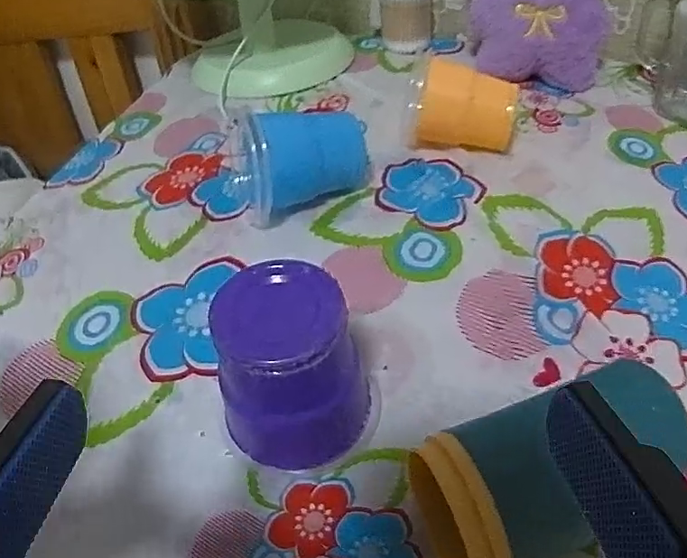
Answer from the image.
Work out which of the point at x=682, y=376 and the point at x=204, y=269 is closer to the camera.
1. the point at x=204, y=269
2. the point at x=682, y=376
2.

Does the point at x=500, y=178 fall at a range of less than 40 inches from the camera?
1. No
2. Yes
2.

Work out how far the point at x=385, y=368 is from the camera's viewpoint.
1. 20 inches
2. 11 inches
2.

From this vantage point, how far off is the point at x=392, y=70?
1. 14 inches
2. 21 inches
2.

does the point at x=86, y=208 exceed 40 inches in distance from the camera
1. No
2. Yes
1.

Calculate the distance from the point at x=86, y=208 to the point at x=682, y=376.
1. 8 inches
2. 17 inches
2.

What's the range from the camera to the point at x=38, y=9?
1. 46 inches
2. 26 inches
2.

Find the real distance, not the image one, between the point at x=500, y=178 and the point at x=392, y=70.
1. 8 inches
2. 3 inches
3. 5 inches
1.

